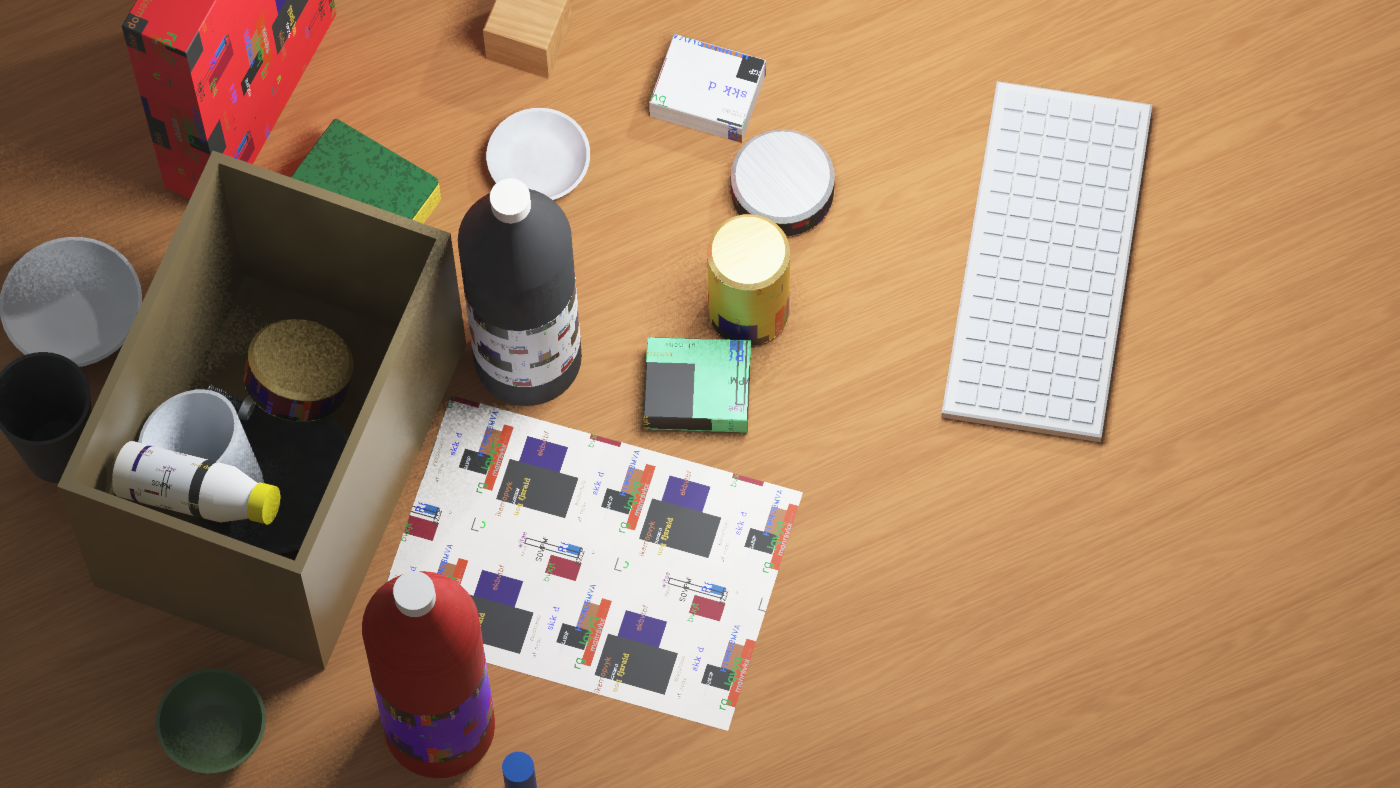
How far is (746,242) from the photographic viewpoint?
12.683 feet

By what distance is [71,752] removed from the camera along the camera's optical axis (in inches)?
151.13

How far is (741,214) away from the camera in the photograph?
3996mm

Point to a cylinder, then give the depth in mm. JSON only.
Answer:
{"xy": [519, 771], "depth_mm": 3768}

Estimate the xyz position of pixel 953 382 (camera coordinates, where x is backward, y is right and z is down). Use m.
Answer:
(-3.935, 0.205, -0.009)

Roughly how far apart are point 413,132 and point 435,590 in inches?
22.92

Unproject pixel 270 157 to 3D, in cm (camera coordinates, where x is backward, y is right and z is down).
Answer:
(-403.3, -35.6, -19.6)

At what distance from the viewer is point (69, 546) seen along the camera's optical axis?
3905mm

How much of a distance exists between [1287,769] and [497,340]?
706 mm

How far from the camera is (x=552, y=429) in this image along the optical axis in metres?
3.938

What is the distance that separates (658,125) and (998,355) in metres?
0.350

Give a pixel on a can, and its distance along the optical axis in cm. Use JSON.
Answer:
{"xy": [748, 279], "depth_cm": 385.4}

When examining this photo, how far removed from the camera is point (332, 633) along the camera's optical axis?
3844mm

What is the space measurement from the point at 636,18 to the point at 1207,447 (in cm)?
60.4

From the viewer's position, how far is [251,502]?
3721 mm

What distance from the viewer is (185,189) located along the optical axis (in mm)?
4004
